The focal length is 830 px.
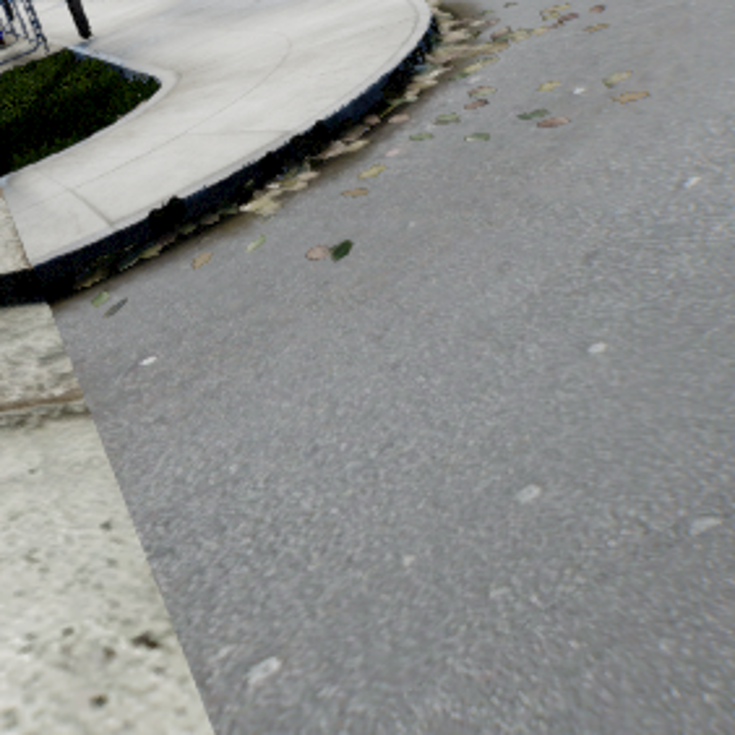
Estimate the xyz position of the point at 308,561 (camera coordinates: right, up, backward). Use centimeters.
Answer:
(-20, -59, -267)

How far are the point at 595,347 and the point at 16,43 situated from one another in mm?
21761

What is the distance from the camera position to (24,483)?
3151 mm

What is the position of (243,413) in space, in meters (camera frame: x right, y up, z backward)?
(-0.52, -0.18, -3.44)

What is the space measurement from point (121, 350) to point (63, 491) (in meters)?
1.18

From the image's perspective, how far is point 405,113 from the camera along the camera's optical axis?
20.7 feet

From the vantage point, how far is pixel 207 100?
25.3ft

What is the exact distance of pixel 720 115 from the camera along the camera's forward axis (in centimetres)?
483

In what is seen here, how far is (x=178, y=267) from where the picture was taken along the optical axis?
16.1 ft

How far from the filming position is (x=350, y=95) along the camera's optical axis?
21.1ft

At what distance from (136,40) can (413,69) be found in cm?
804

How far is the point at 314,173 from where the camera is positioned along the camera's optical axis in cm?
569

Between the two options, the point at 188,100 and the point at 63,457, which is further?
the point at 188,100

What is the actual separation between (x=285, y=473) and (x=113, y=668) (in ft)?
3.09

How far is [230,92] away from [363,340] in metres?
4.90

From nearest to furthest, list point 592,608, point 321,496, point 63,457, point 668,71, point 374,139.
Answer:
1. point 592,608
2. point 321,496
3. point 63,457
4. point 668,71
5. point 374,139

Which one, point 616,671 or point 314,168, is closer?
point 616,671

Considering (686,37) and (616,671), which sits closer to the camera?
(616,671)

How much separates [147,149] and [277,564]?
4985 mm

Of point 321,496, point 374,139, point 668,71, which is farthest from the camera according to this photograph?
point 374,139

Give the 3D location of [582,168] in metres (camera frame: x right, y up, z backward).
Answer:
(1.09, 1.07, -4.70)

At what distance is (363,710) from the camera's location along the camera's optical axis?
2.22 metres

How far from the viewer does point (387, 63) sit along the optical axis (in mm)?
6968
